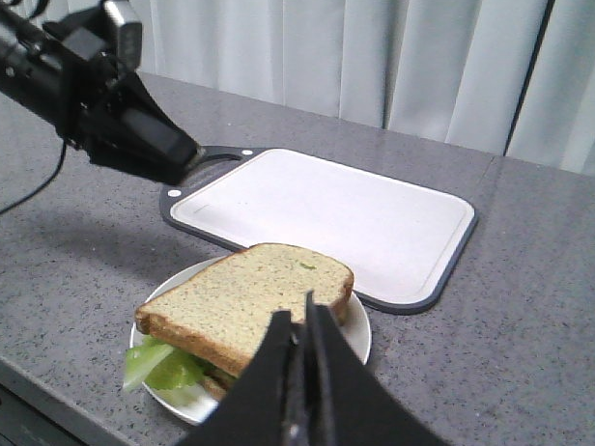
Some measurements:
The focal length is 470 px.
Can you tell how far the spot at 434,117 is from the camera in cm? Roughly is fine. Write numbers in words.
seventy-seven centimetres
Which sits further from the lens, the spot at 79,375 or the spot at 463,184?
the spot at 463,184
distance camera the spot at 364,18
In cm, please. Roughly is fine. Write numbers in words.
seventy-three centimetres
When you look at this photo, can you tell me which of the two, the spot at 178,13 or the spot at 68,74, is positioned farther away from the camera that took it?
the spot at 178,13
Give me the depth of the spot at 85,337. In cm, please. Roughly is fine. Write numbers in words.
thirty-eight centimetres
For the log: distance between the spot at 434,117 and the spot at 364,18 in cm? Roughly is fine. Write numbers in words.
nineteen centimetres
